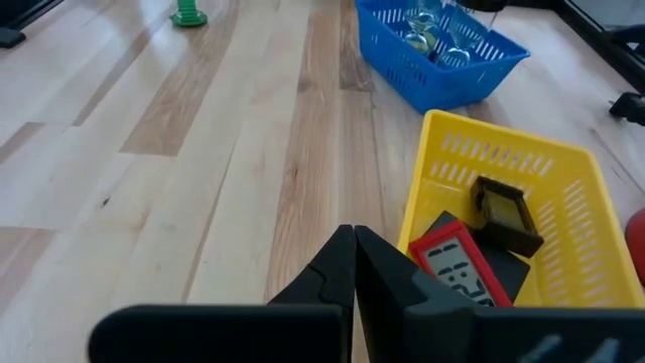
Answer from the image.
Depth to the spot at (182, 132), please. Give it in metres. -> 0.282 metres
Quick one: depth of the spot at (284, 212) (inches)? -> 9.3 inches
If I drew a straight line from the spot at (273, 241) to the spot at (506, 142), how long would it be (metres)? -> 0.176 metres
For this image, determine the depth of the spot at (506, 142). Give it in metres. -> 0.229 metres
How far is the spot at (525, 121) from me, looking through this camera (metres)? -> 0.332 metres
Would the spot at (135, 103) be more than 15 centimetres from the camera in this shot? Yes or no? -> yes
